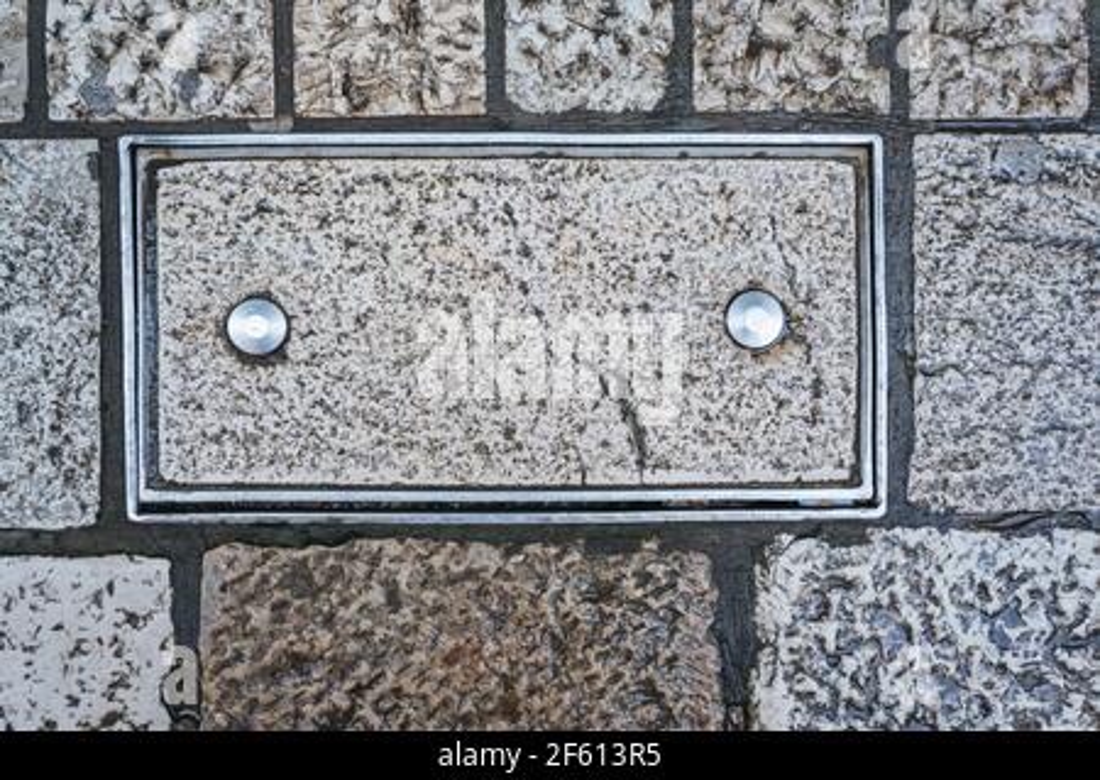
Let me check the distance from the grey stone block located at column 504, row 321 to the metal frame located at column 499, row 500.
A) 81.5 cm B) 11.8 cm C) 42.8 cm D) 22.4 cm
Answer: B
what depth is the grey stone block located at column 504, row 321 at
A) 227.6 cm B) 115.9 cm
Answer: B
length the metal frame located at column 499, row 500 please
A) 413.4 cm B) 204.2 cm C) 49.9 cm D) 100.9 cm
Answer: C
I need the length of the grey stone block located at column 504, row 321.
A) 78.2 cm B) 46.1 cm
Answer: B
